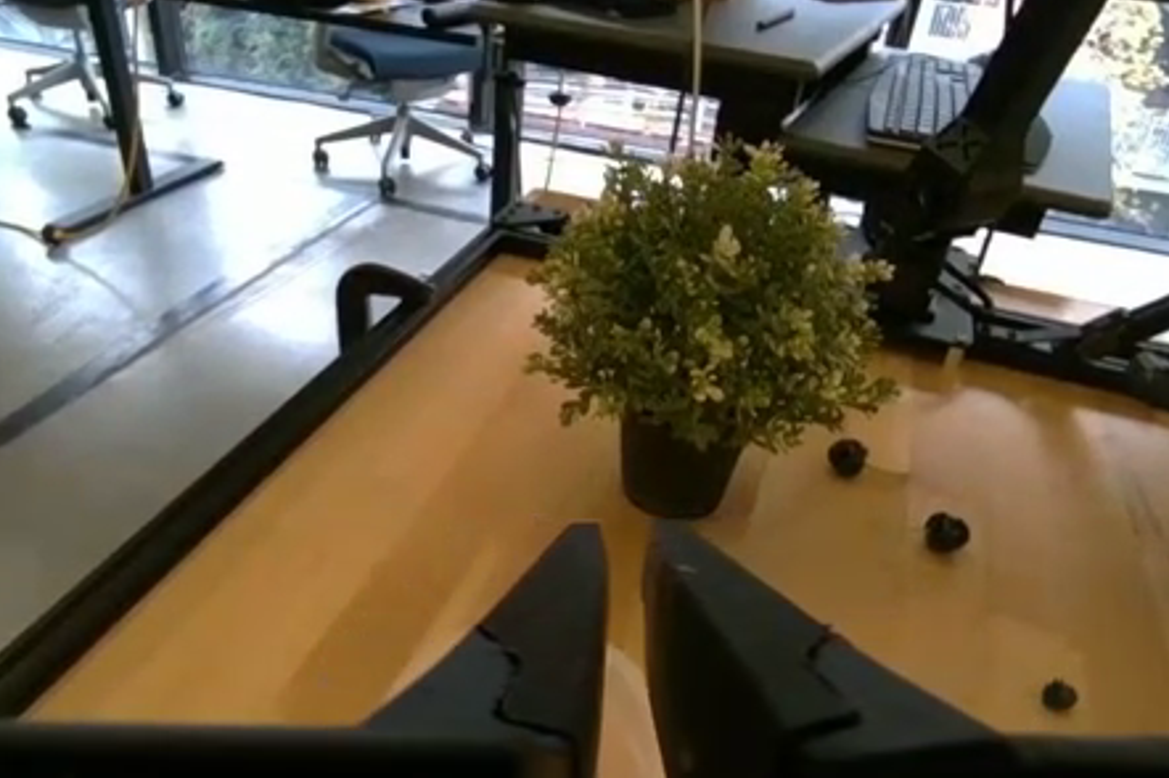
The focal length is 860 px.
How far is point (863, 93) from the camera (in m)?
1.110
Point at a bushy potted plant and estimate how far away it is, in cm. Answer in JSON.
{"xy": [707, 326], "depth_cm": 39.4}
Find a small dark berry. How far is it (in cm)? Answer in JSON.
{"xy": [847, 456], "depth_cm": 57.1}
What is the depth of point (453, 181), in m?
3.225
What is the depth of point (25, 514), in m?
1.649
